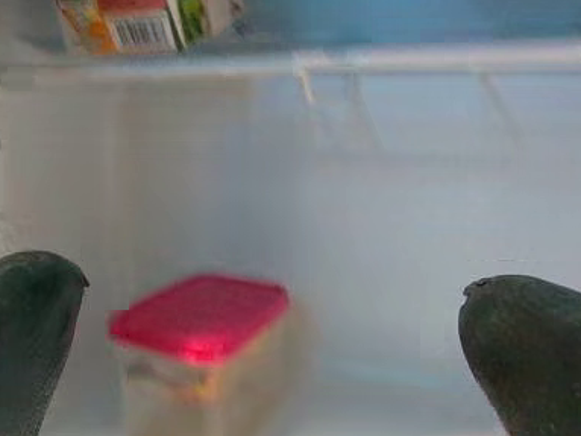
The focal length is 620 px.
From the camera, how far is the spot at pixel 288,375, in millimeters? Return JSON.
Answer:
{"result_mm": 320}
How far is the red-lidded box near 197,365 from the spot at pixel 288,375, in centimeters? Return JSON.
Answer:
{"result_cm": 7.9}
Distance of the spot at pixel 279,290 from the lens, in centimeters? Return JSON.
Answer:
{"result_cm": 32.1}
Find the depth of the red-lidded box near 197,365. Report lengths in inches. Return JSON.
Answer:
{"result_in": 10.0}
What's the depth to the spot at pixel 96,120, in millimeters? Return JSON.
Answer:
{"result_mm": 342}
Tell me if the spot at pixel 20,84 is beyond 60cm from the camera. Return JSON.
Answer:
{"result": false}
